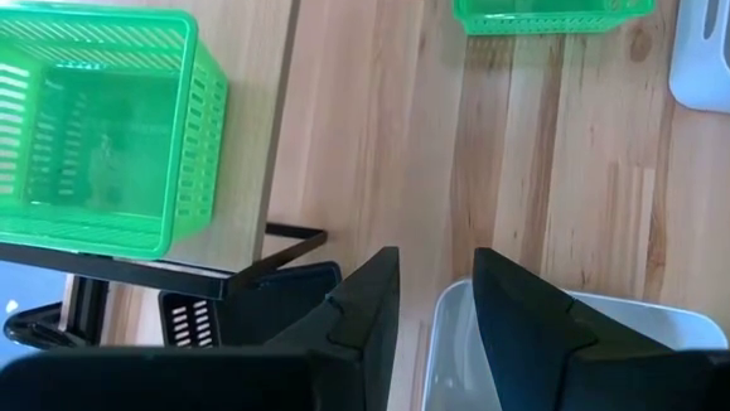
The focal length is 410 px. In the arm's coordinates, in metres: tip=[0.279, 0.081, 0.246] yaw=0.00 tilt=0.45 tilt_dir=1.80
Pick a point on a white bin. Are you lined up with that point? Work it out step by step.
White bin: at (719, 54)
Spot straight below the gripper: (451, 242)
Gap right in the picture ≈ 0.187 m
Gap up in the picture ≈ 0.131 m
Picture right, in the arm's axes = (cos(yaw), sin(yaw)) = (cos(0.00), sin(0.00)) = (1.000, 0.000)
Picture up, in the arm's axes = (-sin(yaw), cos(yaw)) = (0.000, 1.000)
Move = gap right * picture right + gap up * picture up = 0.187 * (1.000, 0.000) + 0.131 * (0.000, 1.000) = (0.187, 0.131) m
Target = tip + move = (0.279, 0.081) + (0.187, 0.131) = (0.466, 0.212) m
Distance to move = sqrt(0.187^2 + 0.131^2) = 0.228 m
Lined up (within 0.02 m)? 0.228 >= 0.02, so no
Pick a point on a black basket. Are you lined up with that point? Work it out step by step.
Black basket: at (242, 319)
Spot straight below the gripper: (451, 242)
Gap right in the picture ≈ -0.196 m
Gap up in the picture ≈ -0.071 m
Picture right, in the arm's axes = (cos(yaw), sin(yaw)) = (cos(0.00), sin(0.00)) = (1.000, 0.000)
Picture up, in the arm's axes = (-sin(yaw), cos(yaw)) = (0.000, 1.000)
Move = gap right * picture right + gap up * picture up = -0.196 * (1.000, 0.000) + (-0.071) * (0.000, 1.000) = (-0.196, -0.071) m
Target = tip + move = (0.279, 0.081) + (-0.196, -0.071) = (0.083, 0.010) m
Distance to move = sqrt((-0.196)^2 + (-0.071)^2) = 0.208 m
Lined up (within 0.02 m)? 0.208 >= 0.02, so no
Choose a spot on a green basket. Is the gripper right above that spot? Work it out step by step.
Green basket: at (114, 80)
Spot straight below the gripper: (451, 242)
Gap right in the picture ≈ -0.200 m
Gap up in the picture ≈ 0.103 m
Picture right, in the arm's axes = (cos(yaw), sin(yaw)) = (cos(0.00), sin(0.00)) = (1.000, 0.000)
Picture up, in the arm's axes = (-sin(yaw), cos(yaw)) = (0.000, 1.000)
Move = gap right * picture right + gap up * picture up = -0.200 * (1.000, 0.000) + 0.103 * (0.000, 1.000) = (-0.200, 0.103) m
Target = tip + move = (0.279, 0.081) + (-0.200, 0.103) = (0.079, 0.184) m
Distance to move = sqrt((-0.200)^2 + 0.103^2) = 0.225 m
Lined up (within 0.02 m)? 0.225 >= 0.02, so no
